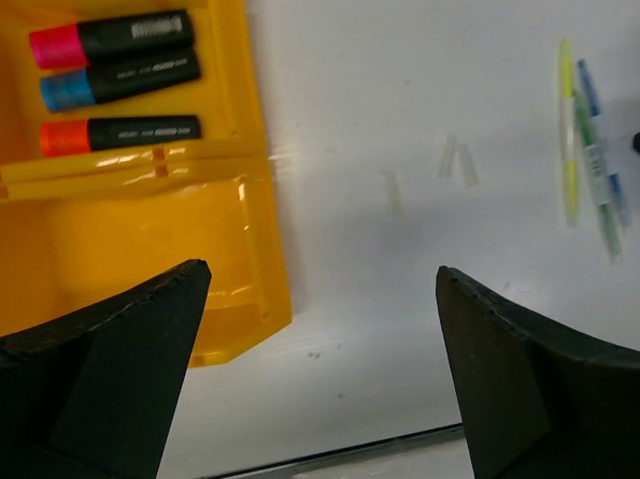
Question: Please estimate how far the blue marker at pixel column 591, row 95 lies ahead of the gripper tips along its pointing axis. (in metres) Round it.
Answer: 0.21m.

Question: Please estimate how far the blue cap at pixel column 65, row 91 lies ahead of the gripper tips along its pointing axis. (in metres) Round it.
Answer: 0.16m.

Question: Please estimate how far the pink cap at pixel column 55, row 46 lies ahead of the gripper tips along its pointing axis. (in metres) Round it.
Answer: 0.18m.

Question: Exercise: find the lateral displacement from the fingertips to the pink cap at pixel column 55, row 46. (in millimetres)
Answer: Left: 182mm.

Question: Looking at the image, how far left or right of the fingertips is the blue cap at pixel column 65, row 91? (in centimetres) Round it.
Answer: Left: 18cm.

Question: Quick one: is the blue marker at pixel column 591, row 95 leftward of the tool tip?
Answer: No.

